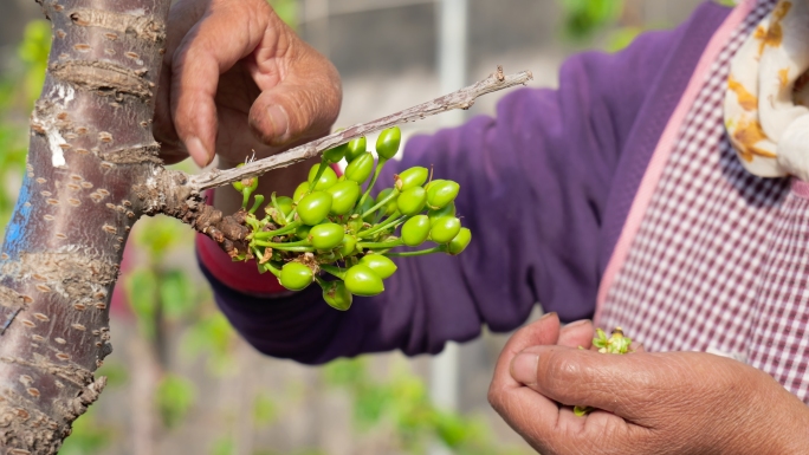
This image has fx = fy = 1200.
Width across the cluster of green fruit located at column 351, row 223, please. 6.5 centimetres
Depth reading at the cluster of green fruit located at column 351, row 223? 51.4 centimetres
Which is bigger in real life, the cluster of green fruit located at column 351, row 223 or the tree branch located at column 361, row 130? the tree branch
